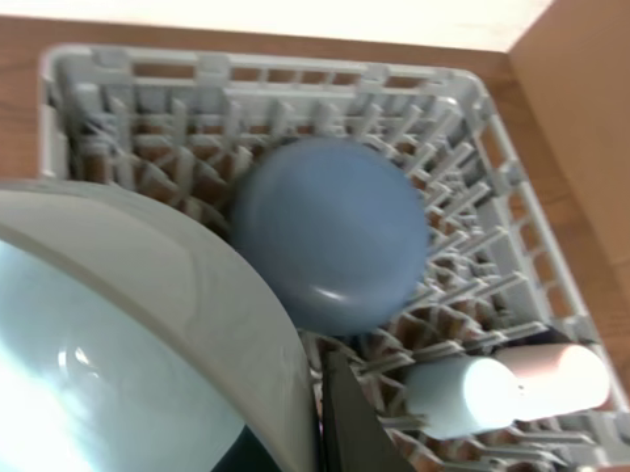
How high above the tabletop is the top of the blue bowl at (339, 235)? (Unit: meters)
0.118
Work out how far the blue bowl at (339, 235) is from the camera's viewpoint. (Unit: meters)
0.373
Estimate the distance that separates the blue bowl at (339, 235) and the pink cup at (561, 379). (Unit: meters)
0.250
